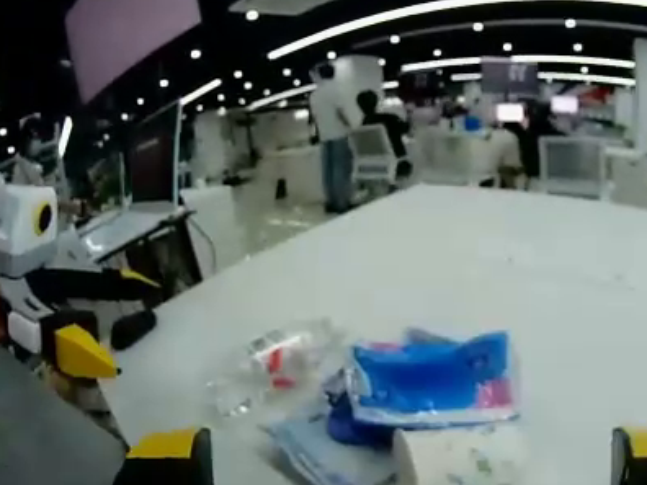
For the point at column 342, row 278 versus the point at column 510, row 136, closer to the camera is the point at column 342, row 278.
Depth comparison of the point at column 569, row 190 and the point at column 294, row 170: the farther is the point at column 294, row 170.
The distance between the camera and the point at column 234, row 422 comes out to 1.0 ft.
